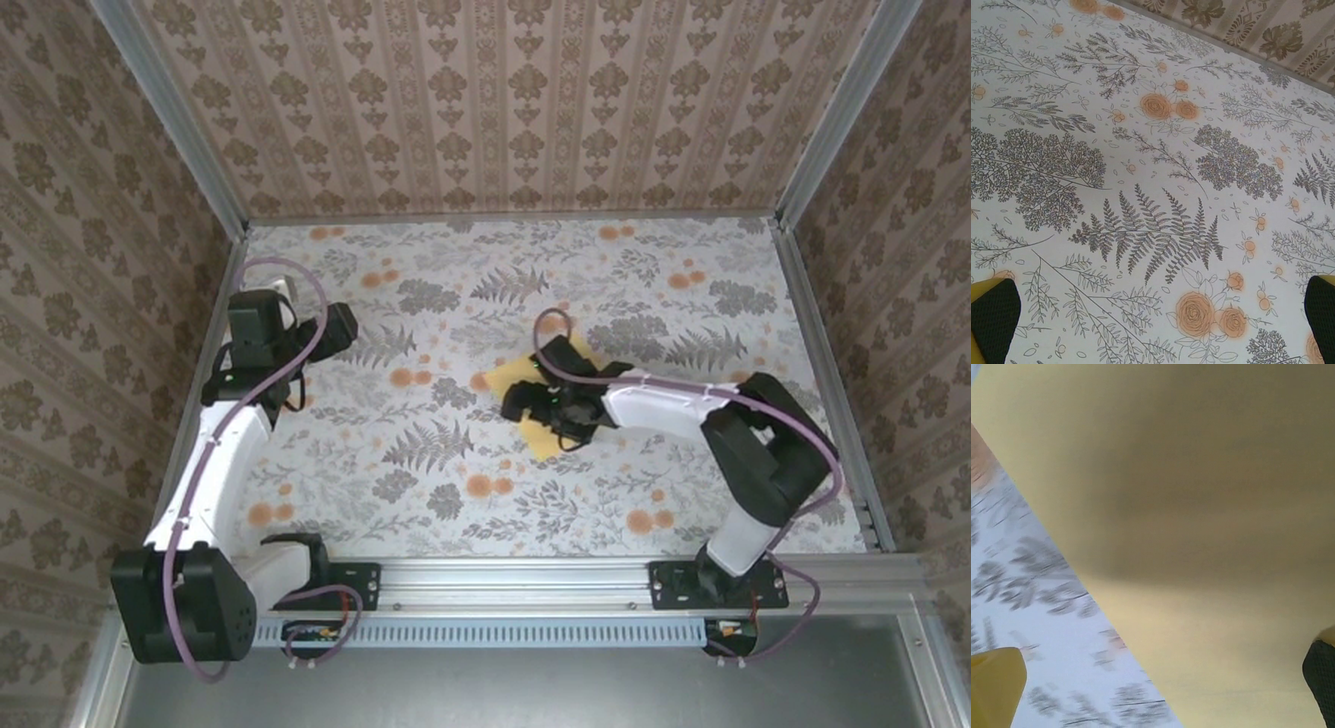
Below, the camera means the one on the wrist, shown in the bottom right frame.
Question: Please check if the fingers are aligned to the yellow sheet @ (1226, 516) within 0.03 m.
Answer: No.

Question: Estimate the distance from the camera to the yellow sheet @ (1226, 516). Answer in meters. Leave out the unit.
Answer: 0.093

